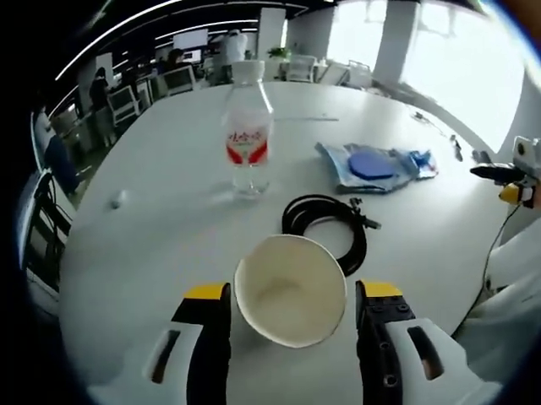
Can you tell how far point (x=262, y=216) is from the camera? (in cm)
23.2 centimeters, roughly.

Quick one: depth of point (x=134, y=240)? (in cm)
Point (x=134, y=240) sits about 18.3 centimeters away.

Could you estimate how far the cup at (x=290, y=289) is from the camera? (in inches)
The cup at (x=290, y=289) sits about 4.3 inches away.

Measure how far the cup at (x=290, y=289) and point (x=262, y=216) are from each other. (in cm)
Close to 13.5 centimeters.

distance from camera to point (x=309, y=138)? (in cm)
About 37.9 centimeters from the camera.

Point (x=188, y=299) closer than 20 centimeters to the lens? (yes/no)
yes

